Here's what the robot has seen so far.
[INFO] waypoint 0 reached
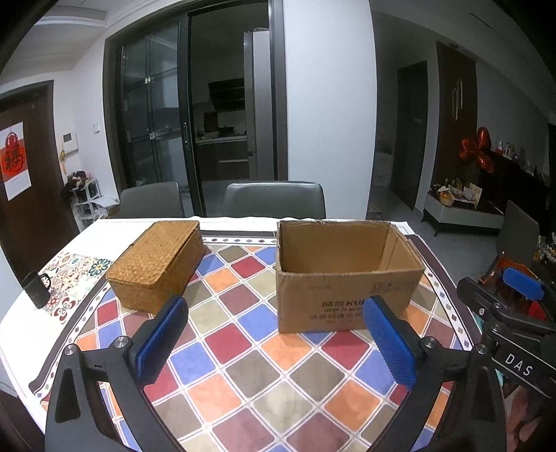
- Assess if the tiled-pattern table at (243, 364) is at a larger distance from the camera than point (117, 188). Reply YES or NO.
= NO
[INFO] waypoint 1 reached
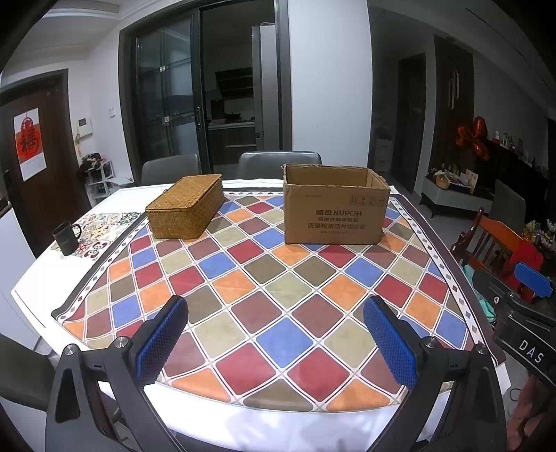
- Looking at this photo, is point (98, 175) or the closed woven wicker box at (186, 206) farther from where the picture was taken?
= point (98, 175)
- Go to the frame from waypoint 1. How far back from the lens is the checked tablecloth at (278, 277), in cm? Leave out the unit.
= 41.6
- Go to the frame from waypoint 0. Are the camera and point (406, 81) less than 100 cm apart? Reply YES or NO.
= NO
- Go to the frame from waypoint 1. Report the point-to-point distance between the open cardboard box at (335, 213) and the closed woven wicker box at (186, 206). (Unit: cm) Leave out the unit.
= 34.8
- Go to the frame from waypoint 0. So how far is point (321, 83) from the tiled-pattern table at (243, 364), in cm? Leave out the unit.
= 142.7
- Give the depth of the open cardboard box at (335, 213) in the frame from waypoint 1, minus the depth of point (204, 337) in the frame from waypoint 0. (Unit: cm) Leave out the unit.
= 9.7
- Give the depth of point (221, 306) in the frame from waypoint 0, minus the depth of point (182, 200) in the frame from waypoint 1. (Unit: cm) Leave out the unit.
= -10.6
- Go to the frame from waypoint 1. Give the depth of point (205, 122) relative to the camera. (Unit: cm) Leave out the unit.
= 154.1
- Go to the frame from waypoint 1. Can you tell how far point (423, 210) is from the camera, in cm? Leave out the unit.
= 216.1
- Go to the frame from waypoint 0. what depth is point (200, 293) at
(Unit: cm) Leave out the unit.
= 44.4
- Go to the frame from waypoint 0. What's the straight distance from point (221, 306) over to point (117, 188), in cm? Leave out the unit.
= 187.3
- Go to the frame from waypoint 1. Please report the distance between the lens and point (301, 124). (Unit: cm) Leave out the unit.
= 139.1
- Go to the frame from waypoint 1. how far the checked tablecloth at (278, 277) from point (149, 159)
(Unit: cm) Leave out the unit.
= 202.4
